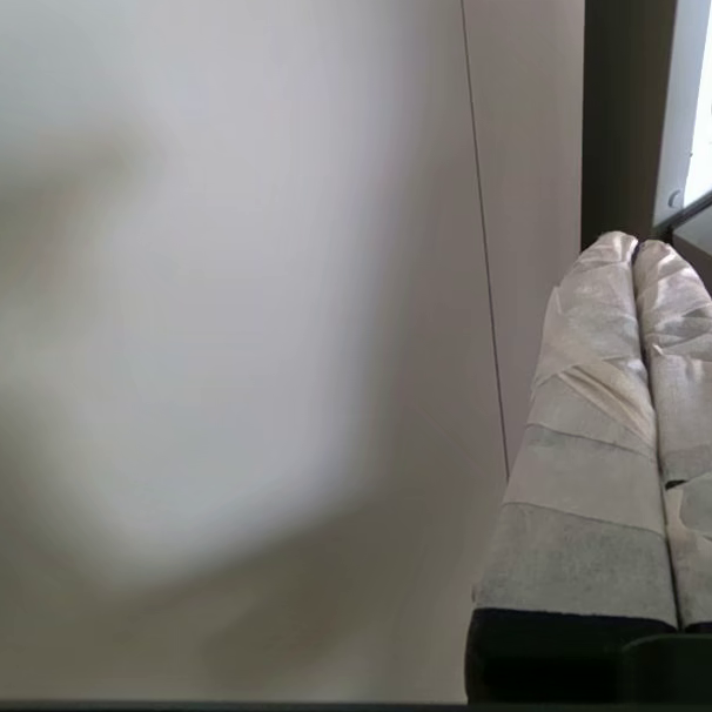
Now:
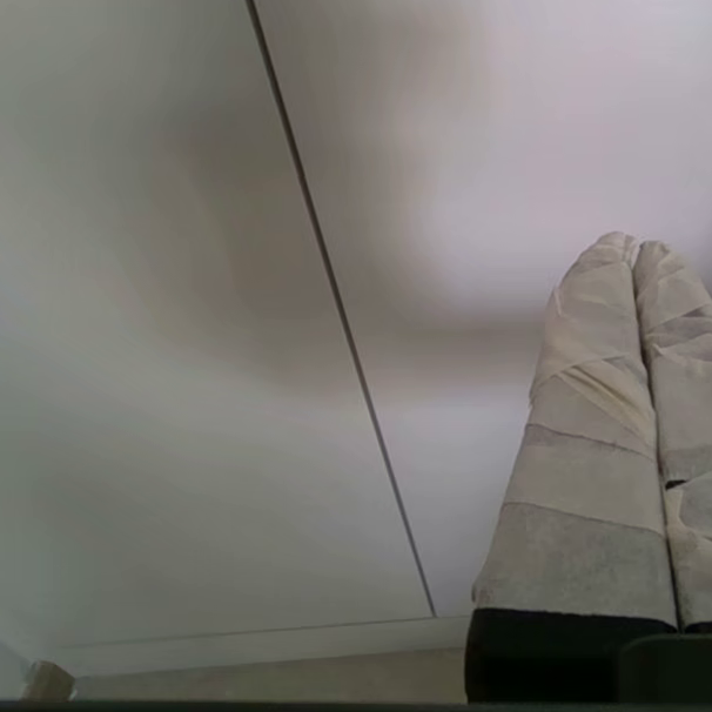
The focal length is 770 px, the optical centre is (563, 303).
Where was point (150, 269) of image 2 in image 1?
out of view
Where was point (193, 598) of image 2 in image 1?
out of view
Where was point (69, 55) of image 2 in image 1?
out of view
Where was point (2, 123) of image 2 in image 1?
out of view
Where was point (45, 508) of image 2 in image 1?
out of view
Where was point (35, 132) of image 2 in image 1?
out of view
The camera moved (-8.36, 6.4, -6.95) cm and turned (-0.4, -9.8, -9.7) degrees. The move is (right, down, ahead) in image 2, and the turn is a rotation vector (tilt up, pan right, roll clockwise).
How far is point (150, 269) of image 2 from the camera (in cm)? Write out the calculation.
In image 1: out of view, so can't triangulate
Depth ≈ 48.7 cm
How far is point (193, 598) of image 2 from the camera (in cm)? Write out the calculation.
In image 1: out of view, so can't triangulate
Depth ≈ 83.1 cm
